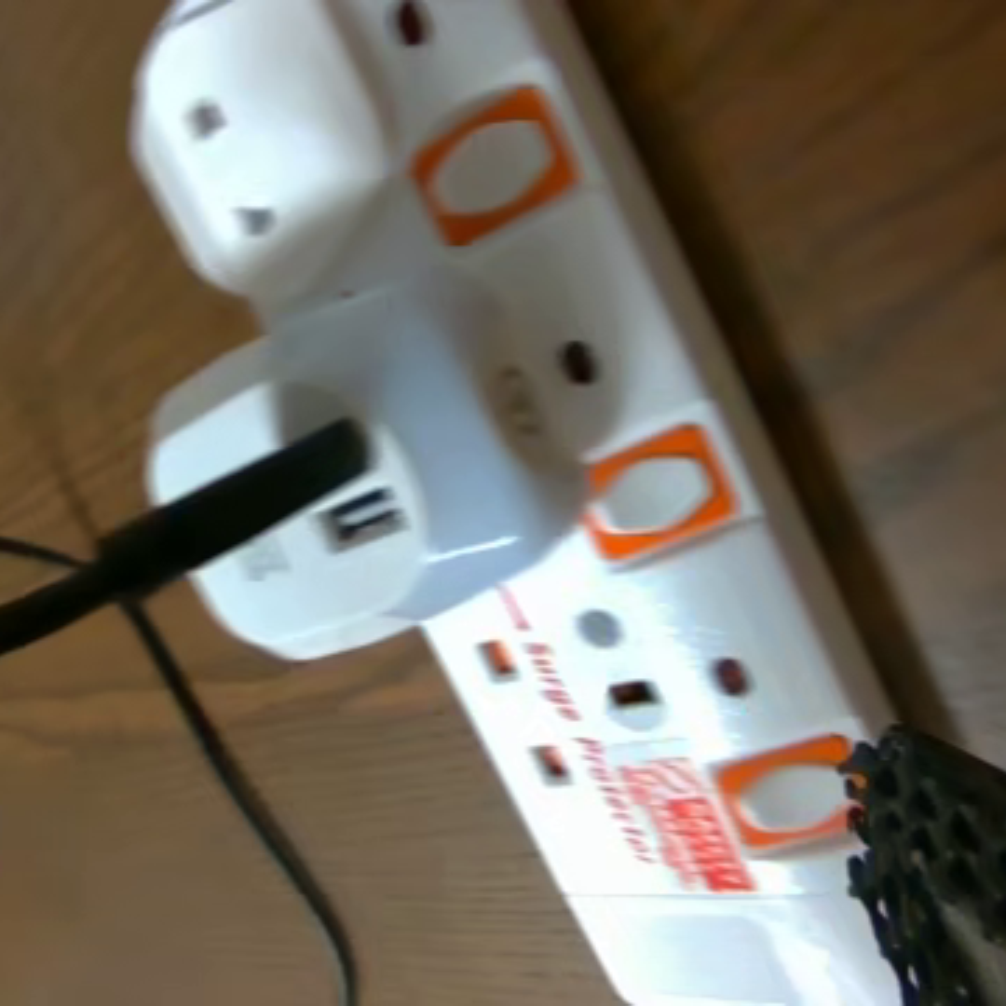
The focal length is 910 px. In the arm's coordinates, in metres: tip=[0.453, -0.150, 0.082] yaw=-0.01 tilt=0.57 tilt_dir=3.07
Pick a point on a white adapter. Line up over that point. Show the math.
White adapter: at (459, 507)
Going straight down, the gripper lands at: (598, 582)
Gap right in the picture ≈ -0.009 m
Gap up in the picture ≈ 0.023 m
Picture right, in the arm's axes = (cos(yaw), sin(yaw)) = (cos(-0.01), sin(-0.01)) = (1.000, -0.010)
Picture up, in the arm's axes = (-sin(yaw), cos(yaw)) = (0.010, 1.000)
Move = gap right × picture right + gap up × picture up = -0.009 × (1.000, -0.010) + 0.023 × (0.010, 1.000) = (-0.009, 0.023) m
New position = tip + move = (0.453, -0.150) + (-0.009, 0.023) = (0.444, -0.127) m
Distance to move = √((-0.009)² + 0.023²) = 0.025 m
Lined up before the move (within 0.02 m)? 0.025 ≥ 0.02, so no
